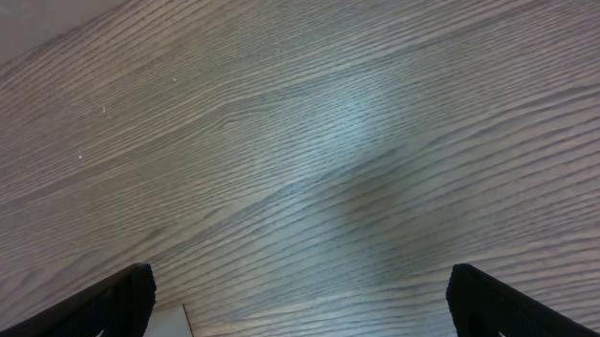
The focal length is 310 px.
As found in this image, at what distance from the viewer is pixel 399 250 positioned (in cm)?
29.9

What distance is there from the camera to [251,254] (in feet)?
1.067

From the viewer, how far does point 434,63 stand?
11.37 inches

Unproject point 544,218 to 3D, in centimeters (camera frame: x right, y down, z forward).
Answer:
(21.8, 4.4, 27.6)

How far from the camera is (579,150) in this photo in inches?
10.63

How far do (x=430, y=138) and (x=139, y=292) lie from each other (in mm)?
272

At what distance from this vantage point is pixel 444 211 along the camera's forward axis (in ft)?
0.954

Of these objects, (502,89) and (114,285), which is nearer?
(114,285)

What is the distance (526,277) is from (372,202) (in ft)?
0.497

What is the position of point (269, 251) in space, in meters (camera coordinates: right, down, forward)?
(-0.031, 0.086, 0.321)

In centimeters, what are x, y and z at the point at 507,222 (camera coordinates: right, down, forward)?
(18.9, 4.9, 28.2)

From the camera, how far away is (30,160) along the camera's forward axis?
37.2cm

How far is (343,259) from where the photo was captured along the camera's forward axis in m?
0.309

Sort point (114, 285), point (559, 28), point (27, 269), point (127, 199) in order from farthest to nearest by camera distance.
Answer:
point (27, 269), point (127, 199), point (559, 28), point (114, 285)

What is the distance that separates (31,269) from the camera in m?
0.376

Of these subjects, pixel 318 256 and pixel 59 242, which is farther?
pixel 59 242

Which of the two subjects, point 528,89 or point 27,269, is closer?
point 528,89

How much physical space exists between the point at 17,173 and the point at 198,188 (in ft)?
0.798

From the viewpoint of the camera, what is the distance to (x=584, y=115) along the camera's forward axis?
26.9 centimetres

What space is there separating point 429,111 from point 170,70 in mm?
272

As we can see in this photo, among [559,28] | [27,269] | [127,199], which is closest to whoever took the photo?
[559,28]

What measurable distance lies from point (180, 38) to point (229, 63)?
2.55 inches

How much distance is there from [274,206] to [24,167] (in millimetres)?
320
